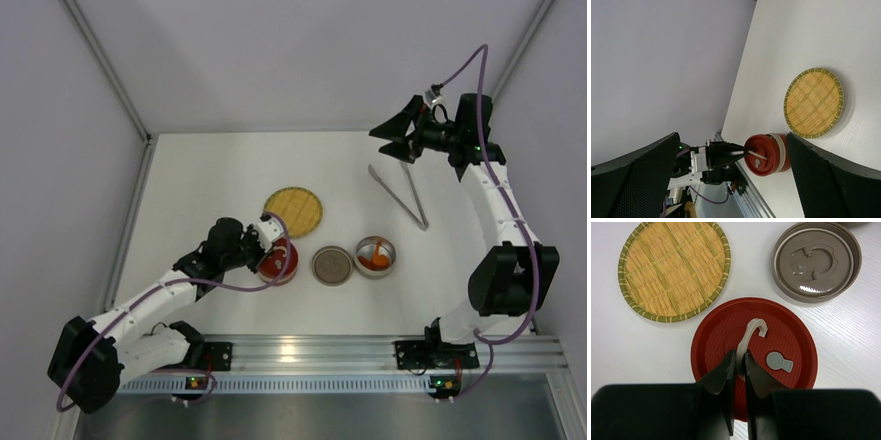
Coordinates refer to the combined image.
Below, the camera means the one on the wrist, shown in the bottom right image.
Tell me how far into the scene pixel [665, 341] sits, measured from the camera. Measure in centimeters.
27.0cm
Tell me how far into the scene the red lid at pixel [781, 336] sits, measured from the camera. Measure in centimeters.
16.5cm
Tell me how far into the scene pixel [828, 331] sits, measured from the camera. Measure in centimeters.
24.2cm
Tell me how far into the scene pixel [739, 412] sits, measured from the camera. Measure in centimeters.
14.1cm
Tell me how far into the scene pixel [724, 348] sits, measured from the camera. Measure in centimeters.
16.3cm
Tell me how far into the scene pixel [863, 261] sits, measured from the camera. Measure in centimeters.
24.7cm
